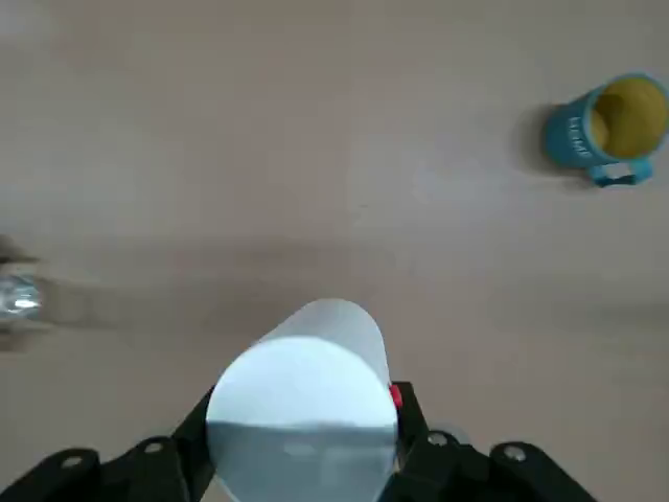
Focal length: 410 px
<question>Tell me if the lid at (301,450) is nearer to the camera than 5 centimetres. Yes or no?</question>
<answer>no</answer>
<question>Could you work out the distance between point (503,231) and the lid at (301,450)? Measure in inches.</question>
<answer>16.9 inches</answer>
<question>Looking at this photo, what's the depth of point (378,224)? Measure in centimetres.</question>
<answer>48.9 centimetres</answer>
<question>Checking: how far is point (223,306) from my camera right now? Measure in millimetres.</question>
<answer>507 millimetres</answer>
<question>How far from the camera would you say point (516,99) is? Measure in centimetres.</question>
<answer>46.8 centimetres</answer>
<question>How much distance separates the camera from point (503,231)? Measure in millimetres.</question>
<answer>483 millimetres</answer>
